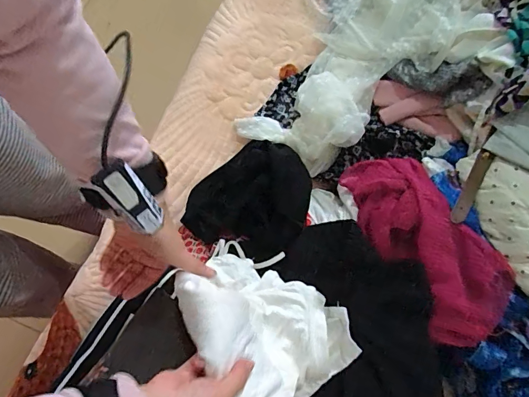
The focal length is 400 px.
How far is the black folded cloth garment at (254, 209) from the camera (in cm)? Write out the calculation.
Edges: (187, 200), (310, 200)
Real span ≈ 18.6 cm
Apparent span = 310 - 187 = 123 px
Depth = focal length × real span / apparent span = 400 × 18.6 / 123 = 60.5 cm
